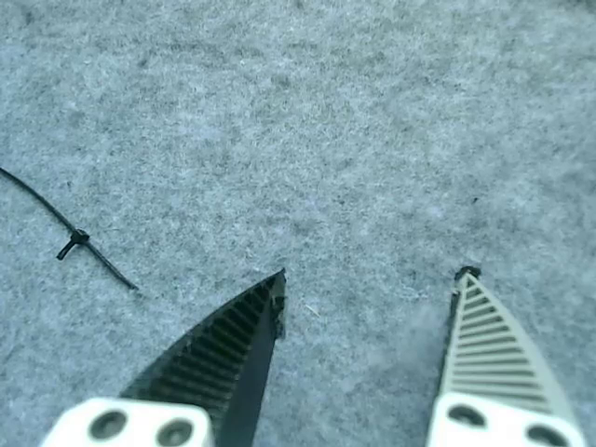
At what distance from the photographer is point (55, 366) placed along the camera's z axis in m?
0.159

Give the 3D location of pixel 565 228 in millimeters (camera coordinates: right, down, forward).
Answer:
(83, 2, 131)

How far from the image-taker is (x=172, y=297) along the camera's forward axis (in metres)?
0.155

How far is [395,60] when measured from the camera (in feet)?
0.504

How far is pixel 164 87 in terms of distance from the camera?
0.567 ft

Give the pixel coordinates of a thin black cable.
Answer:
(75,241)

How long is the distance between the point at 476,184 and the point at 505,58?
46 mm

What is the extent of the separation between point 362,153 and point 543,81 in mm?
64

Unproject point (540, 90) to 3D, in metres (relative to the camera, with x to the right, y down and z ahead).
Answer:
(0.081, -0.044, 0.141)

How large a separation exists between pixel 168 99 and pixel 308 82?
0.058 meters

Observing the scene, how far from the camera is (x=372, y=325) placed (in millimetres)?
138

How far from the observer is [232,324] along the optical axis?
0.349 feet

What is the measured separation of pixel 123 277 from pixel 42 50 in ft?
0.376

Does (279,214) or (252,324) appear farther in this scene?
(279,214)

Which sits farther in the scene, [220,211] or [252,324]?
[220,211]

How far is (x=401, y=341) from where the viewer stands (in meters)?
0.135

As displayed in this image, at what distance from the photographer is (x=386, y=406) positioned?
13.2cm

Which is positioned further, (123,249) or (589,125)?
(123,249)
